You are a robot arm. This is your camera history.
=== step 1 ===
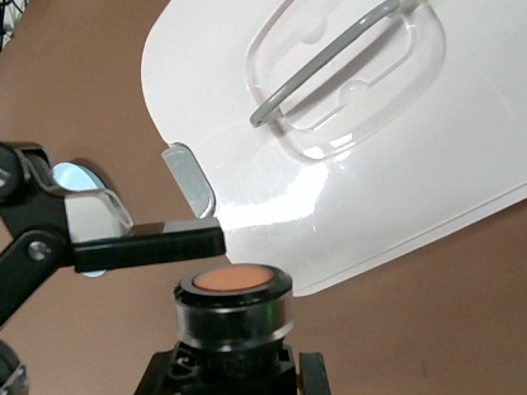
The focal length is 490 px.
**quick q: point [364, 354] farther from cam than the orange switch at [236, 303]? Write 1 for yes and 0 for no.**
1

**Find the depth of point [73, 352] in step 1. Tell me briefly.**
Looks like 89.8 centimeters.

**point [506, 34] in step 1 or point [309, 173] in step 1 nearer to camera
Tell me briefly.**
Point [506, 34] in step 1 is in front.

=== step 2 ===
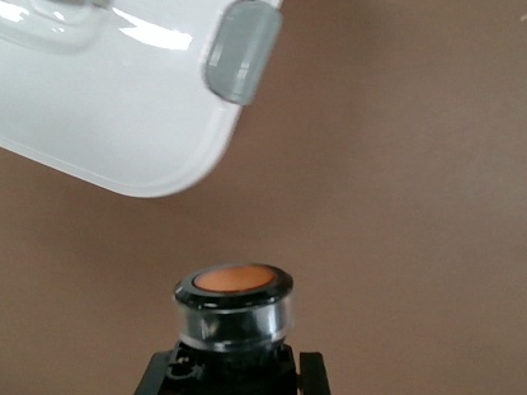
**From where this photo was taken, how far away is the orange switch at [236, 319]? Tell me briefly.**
Approximately 13.2 centimeters.

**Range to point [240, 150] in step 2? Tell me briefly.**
47.7 centimeters from the camera.

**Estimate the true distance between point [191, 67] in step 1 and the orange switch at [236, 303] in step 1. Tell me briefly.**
Somewhere around 26.1 centimeters.

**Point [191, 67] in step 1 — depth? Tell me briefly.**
Its depth is about 35.7 centimeters.

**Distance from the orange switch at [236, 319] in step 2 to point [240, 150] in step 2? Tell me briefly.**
They're about 35.4 centimeters apart.

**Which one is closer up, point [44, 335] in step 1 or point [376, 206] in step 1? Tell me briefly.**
It's point [376, 206] in step 1.

